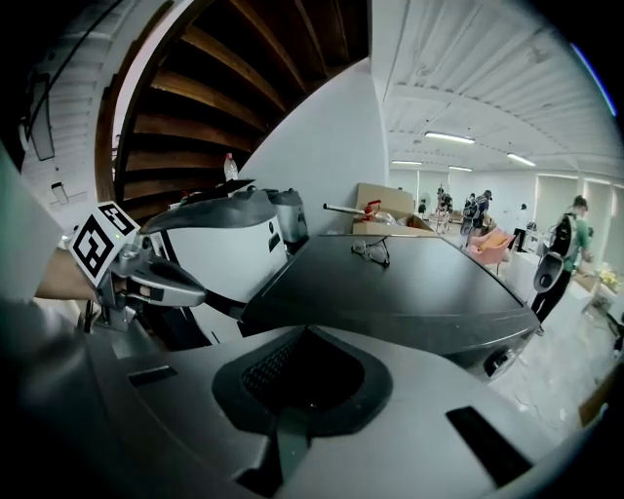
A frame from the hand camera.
Input: Could you figure out which of the point at x=298, y=242 and the lid located at x=399, y=283 is farther away? Answer in a sentence.
Output: That would be the point at x=298, y=242.
Input: Please compare the point at x=414, y=323 and the point at x=238, y=146 and say which is nearer to the camera. Answer in a sentence.
Output: The point at x=414, y=323 is the nearer one.
Input: Which one is closer up, the point at x=318, y=232 or the point at x=293, y=213? Answer in a sentence.
Output: The point at x=293, y=213 is nearer the lens.
Input: What's the distance to the point at x=355, y=214 from the camera position? Answer in a sentence.
Output: It's about 38.1 inches away.
